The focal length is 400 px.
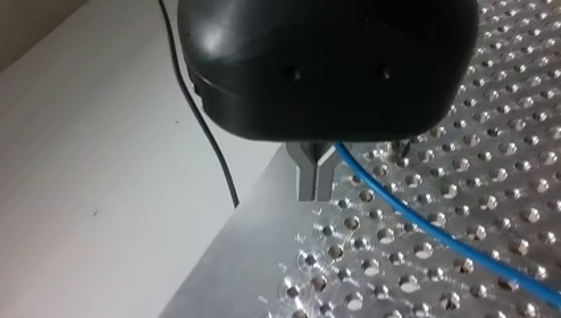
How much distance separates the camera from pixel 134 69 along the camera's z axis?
1.666 m

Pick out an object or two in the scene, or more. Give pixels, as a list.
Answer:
- black wire [208, 134]
- cable [426, 225]

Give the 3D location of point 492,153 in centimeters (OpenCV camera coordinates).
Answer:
(12.0, -1.1, 23.4)

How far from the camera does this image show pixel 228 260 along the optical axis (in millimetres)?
234

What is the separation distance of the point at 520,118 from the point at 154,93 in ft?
4.786

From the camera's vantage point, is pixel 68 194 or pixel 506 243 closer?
pixel 506 243

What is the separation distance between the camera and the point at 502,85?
10.31 inches

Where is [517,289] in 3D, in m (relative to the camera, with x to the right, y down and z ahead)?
(0.108, 0.054, 0.186)

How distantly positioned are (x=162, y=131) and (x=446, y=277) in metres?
1.291

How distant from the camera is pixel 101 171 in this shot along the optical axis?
4.337 ft

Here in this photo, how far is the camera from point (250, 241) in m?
0.237

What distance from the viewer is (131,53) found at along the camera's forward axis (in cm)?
175.7

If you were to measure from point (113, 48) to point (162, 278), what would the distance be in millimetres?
1250

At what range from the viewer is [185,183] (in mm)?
1199

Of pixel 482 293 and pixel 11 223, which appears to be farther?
pixel 11 223

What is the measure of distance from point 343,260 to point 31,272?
47.02 inches

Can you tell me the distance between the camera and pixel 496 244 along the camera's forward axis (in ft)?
0.660

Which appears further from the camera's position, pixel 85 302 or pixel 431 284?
pixel 85 302
